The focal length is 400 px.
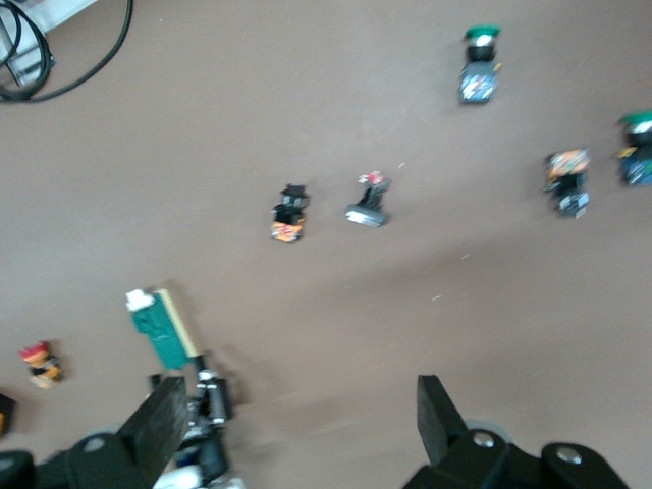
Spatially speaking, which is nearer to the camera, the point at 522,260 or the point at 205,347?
the point at 522,260

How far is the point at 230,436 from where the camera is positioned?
0.65 meters

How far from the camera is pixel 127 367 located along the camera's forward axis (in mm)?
657

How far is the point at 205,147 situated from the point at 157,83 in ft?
0.36

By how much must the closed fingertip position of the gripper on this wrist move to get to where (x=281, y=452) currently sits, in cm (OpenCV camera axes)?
(-6.5, 27.5, 47.0)

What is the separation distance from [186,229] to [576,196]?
51.2 centimetres

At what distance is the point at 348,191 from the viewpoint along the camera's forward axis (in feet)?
1.71

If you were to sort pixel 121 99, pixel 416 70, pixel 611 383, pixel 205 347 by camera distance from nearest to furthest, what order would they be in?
pixel 416 70 → pixel 611 383 → pixel 121 99 → pixel 205 347

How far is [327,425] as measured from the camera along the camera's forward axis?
606mm

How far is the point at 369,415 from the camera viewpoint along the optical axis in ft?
1.93

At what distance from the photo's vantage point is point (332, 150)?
0.52m

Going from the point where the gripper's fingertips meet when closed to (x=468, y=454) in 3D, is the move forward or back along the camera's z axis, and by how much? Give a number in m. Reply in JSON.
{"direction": "back", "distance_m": 0.065}

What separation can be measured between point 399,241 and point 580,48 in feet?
0.98

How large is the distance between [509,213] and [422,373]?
0.819ft

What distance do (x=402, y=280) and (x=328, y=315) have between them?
0.12 metres

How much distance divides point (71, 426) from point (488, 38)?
2.947 feet

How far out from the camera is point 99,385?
0.68 m

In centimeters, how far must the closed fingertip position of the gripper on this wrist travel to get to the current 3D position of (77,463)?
8.4

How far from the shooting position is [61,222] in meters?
0.62

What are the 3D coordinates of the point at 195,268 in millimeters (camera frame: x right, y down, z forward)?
(-200, 34, 591)

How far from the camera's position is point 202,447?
0.58m

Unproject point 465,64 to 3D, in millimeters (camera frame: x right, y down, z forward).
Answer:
(162, -215, 464)

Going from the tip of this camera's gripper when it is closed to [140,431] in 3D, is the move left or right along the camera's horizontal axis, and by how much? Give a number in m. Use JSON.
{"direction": "left", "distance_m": 0.044}

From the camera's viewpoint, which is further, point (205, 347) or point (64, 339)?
point (64, 339)

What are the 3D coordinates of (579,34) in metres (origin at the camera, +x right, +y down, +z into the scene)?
(0.281, -0.237, 0.437)

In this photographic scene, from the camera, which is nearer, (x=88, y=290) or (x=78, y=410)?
(x=88, y=290)

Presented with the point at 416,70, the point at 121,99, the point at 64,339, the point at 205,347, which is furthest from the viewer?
the point at 64,339
